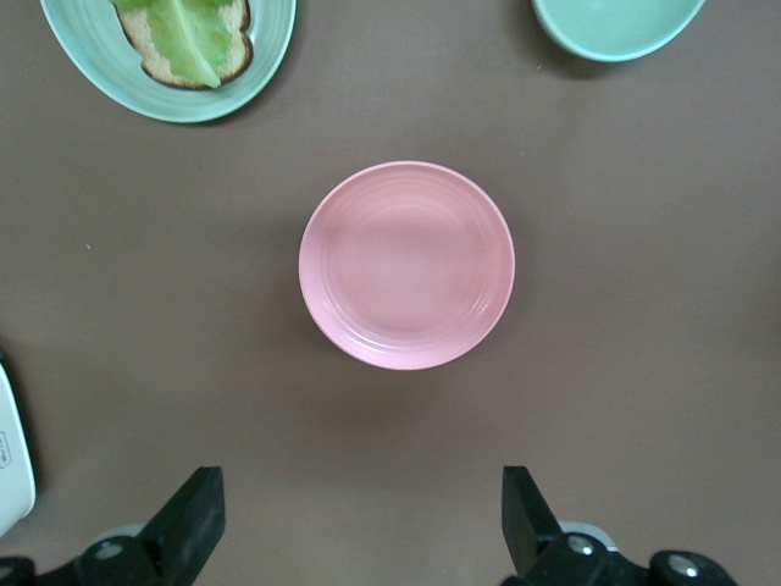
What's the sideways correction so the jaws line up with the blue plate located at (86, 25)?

Roughly 24.1 cm to the left.

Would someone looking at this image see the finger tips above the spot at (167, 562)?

Yes.

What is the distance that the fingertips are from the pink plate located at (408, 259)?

30.6 cm, roughly.

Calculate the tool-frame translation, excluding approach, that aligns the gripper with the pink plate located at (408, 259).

You'd move 2.3 cm to the right and 7.4 cm up.

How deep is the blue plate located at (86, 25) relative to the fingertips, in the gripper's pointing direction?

Something like 24.1 cm.

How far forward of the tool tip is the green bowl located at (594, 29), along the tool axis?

Something like 24.3 cm.

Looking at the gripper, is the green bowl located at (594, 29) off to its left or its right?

Easy: right.

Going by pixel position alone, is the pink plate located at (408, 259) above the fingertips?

Yes.

